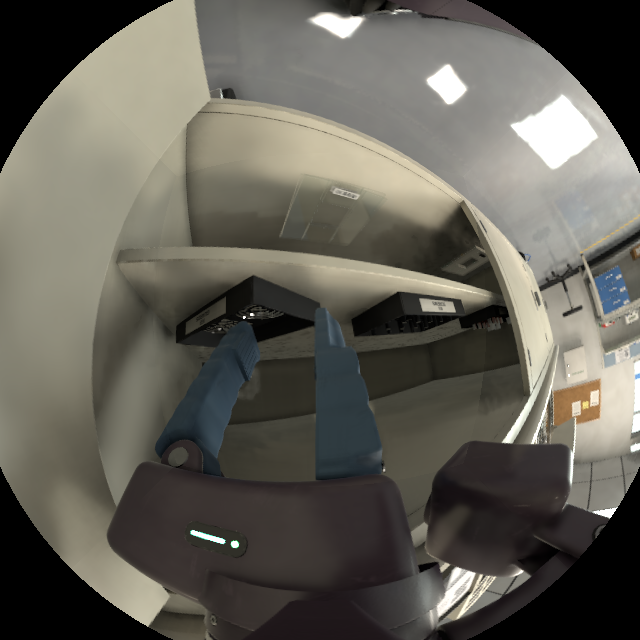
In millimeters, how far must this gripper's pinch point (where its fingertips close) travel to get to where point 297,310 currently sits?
53

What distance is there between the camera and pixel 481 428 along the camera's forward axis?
252 millimetres

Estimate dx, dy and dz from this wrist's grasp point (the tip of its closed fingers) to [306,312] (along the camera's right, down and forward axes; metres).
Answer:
(-0.014, -0.015, 0.060)

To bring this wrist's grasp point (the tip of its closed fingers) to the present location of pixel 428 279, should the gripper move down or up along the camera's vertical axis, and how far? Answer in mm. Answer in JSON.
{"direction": "up", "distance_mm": 64}

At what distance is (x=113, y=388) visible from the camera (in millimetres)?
110

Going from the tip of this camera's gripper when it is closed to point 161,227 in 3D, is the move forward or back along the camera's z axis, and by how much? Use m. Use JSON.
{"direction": "forward", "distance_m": 0.029}

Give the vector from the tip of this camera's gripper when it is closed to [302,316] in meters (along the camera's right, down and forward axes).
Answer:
(-0.018, -0.010, 0.050)

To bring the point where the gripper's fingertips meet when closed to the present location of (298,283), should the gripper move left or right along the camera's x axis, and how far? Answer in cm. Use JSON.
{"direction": "left", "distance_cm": 2.1}

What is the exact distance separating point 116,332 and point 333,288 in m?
0.24

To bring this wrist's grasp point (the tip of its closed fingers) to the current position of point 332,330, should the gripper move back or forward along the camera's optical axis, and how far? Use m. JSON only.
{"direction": "back", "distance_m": 0.041}

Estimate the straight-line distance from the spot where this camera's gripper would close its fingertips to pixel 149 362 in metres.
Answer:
0.22

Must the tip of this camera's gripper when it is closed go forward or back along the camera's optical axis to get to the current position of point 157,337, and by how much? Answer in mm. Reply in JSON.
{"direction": "forward", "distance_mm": 48}

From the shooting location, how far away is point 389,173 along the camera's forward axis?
0.35m

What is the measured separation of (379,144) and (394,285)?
0.915 feet

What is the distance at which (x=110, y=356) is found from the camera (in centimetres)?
11.2

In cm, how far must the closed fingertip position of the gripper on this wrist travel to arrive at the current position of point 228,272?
9.7

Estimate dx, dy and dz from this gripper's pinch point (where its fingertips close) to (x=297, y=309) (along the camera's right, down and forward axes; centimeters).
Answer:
(-2.4, -1.8, 4.5)

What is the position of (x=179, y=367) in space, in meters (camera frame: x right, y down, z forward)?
(-0.288, 0.097, 0.362)

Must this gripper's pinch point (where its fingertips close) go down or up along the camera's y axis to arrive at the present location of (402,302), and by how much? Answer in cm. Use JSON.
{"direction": "up", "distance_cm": 3.1}

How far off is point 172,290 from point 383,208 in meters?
0.49
